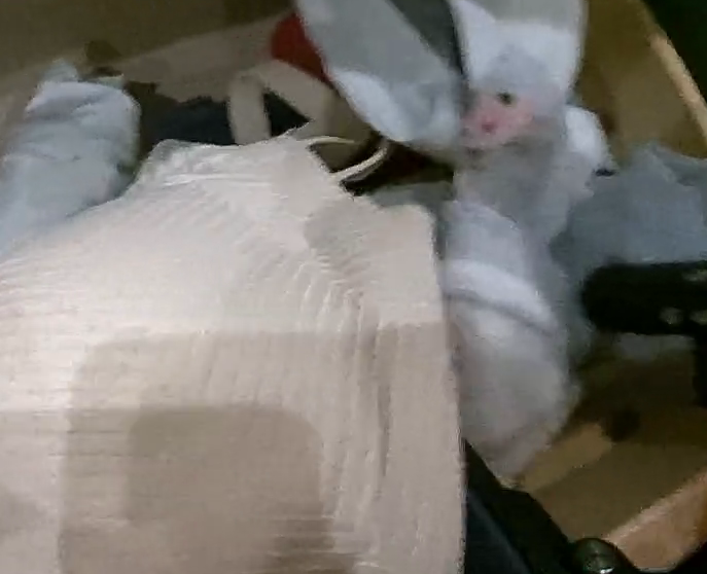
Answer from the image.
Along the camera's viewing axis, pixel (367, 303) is 4.2 inches out.
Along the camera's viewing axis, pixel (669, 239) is 6.4 inches out.
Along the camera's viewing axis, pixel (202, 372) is 3.9 inches out.
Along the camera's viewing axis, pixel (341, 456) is 3.7 inches out.
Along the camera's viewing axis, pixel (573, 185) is 7.0 inches out.
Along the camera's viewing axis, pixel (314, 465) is 3.6 inches out.
